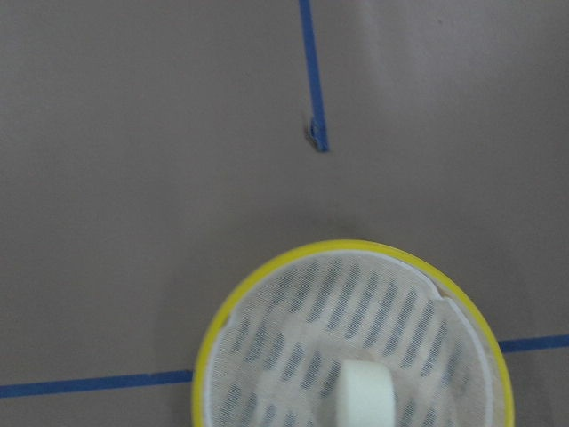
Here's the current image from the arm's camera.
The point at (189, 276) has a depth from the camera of 0.33 m.
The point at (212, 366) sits 0.29 m from the camera.
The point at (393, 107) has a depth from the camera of 0.34 m.
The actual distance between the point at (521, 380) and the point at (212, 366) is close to 0.24 m.
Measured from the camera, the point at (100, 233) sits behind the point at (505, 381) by 0.06 m.
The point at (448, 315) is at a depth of 0.29 m.
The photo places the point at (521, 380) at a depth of 0.32 m.
